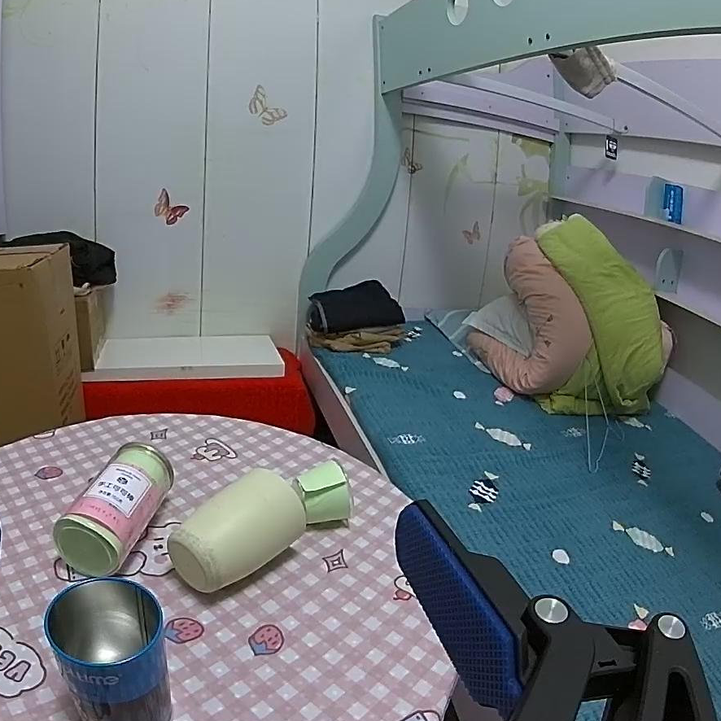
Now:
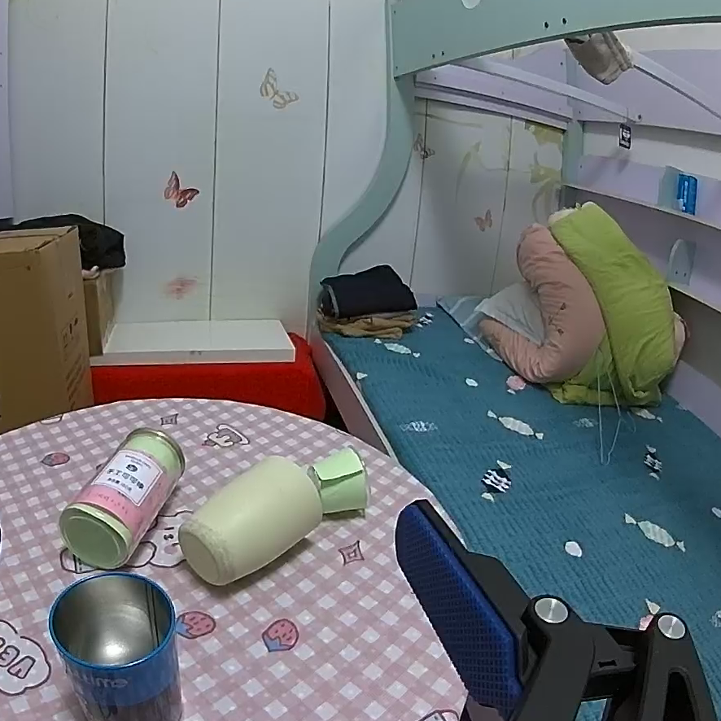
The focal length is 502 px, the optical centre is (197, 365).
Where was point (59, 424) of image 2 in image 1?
[52, 439]
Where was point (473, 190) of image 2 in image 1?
[460, 203]
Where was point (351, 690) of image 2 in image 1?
[334, 691]
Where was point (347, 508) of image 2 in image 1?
[330, 518]
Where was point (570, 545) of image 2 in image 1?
[557, 552]
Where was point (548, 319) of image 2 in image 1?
[535, 330]
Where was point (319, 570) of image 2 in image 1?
[304, 578]
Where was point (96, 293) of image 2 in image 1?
[87, 309]
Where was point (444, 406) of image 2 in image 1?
[432, 418]
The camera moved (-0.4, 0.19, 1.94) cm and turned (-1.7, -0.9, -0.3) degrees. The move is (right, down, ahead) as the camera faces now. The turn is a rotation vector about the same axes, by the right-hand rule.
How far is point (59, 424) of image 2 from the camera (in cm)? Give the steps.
In image 1: (52, 439)
Lens distortion: small
Corrected for the turn = (52, 439) rotated by (1.7, 0.9, 0.3) degrees = (61, 423)
Shift in x = 61 - 59 = 2 px, too small to triangulate
Depth: about 64.8 cm
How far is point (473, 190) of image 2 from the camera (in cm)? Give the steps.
In image 1: (460, 203)
Lens distortion: too large to triangulate
Depth: about 174.5 cm
